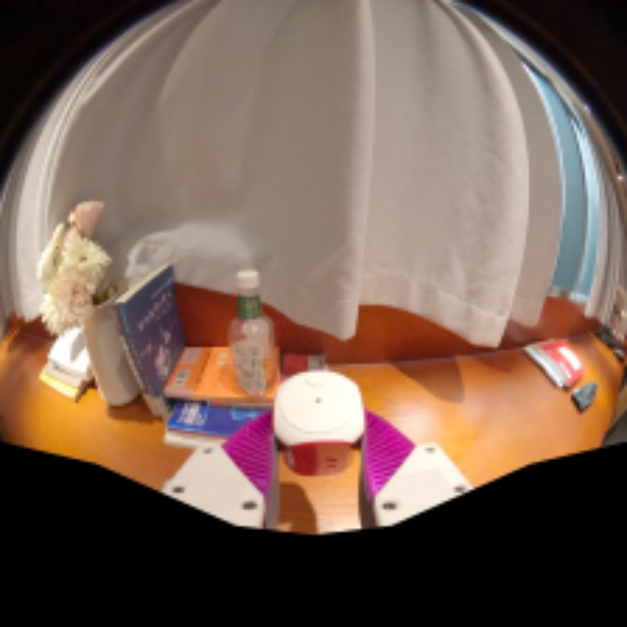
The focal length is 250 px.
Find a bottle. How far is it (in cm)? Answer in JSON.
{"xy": [250, 334], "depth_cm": 32.7}
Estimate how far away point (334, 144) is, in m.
0.262
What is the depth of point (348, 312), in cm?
33.4
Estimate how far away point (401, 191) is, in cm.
37.6
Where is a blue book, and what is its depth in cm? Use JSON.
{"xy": [152, 331], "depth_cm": 33.9}
